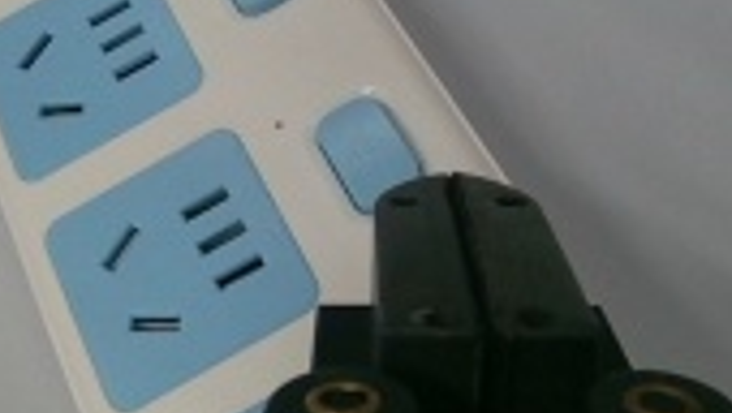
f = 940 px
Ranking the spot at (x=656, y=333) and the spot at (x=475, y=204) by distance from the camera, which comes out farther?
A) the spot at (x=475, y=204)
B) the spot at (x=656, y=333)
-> B)
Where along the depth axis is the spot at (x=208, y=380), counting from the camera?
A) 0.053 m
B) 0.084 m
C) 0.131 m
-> C)
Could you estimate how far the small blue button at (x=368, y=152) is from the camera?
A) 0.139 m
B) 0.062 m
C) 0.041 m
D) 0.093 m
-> A)
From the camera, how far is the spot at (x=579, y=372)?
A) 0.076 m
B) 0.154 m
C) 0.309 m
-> A)
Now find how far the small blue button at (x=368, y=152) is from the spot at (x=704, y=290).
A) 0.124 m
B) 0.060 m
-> B)
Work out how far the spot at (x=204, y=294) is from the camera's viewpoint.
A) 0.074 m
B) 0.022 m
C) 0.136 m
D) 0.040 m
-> C)
